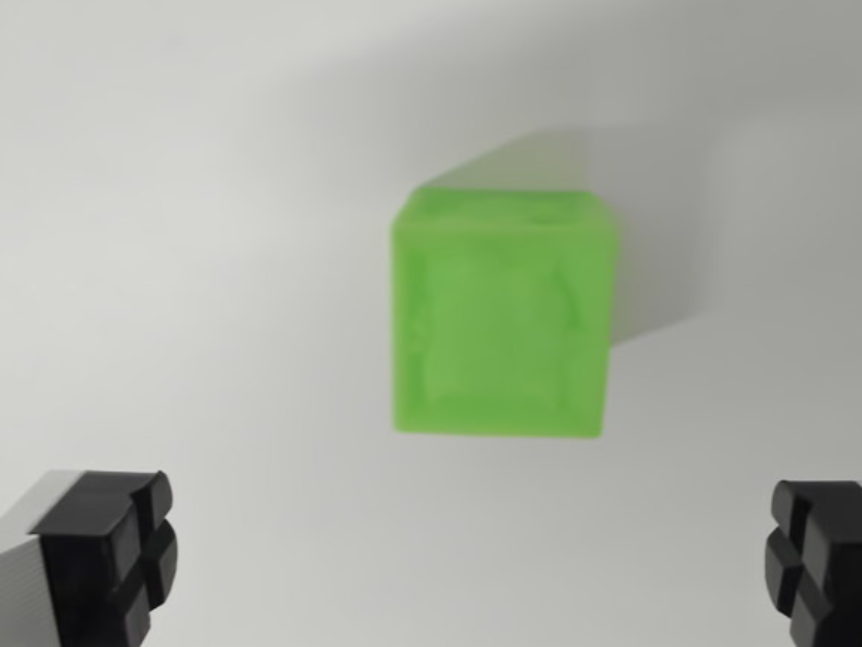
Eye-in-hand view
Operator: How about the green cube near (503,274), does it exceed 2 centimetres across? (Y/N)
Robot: Y
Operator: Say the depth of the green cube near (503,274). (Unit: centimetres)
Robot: 17.7 centimetres
